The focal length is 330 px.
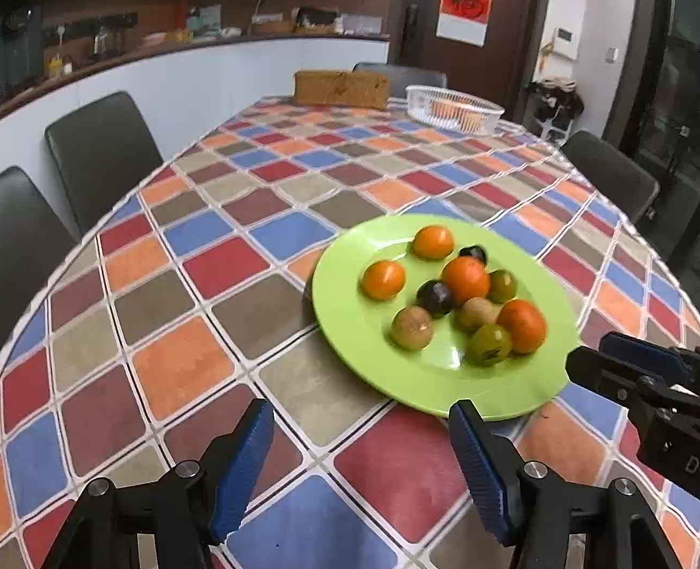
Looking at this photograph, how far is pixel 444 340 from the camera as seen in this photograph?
0.231 meters

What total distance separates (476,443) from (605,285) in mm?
356

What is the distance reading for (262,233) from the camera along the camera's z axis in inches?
12.89

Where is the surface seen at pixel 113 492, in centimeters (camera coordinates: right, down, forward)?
(-6.4, 5.3, 5.8)

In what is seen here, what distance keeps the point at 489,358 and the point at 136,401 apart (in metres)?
0.245

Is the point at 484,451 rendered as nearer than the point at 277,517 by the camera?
Yes

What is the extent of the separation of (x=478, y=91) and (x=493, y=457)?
253.4cm

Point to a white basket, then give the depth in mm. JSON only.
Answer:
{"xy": [454, 108], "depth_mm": 659}

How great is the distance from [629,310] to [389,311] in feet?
0.974

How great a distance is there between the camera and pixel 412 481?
159mm

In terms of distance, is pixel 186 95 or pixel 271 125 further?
pixel 186 95

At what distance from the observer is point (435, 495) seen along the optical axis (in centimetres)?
15.2

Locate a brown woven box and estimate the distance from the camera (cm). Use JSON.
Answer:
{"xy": [341, 89], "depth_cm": 78.0}

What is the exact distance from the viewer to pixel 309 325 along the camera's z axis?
0.787 ft

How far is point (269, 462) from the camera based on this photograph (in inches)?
6.40

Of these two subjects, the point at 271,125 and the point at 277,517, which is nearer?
the point at 277,517

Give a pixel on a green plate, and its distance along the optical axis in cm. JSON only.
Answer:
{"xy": [360, 331], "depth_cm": 22.1}

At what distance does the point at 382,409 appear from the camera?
193mm

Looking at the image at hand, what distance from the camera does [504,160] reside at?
0.598m

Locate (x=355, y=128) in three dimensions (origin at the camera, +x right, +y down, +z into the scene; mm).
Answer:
(10, -331, 646)
